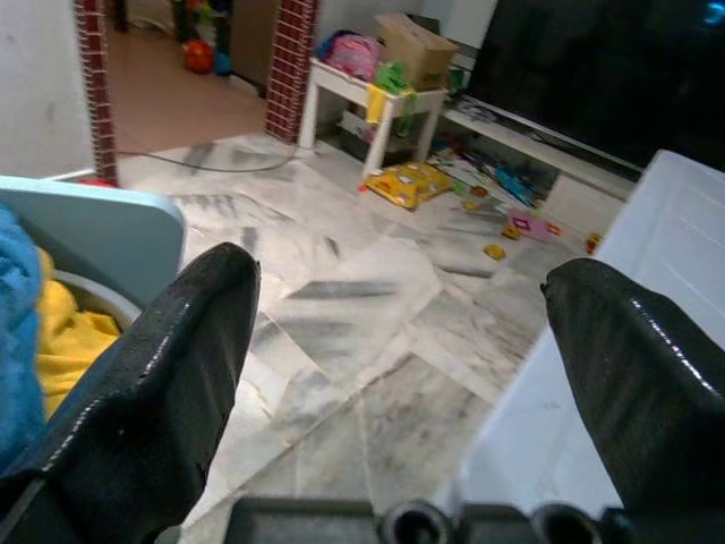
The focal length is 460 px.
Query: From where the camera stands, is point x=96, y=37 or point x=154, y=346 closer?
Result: point x=154, y=346
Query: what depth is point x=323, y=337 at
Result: ~1.2 m
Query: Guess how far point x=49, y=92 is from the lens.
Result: ~1.2 m
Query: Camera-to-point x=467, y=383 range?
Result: ~1.2 m
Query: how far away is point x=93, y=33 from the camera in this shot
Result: ~1.2 m
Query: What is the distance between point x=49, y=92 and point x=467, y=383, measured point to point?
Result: ~1.3 m
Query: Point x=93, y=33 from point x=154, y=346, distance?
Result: ~1.5 m
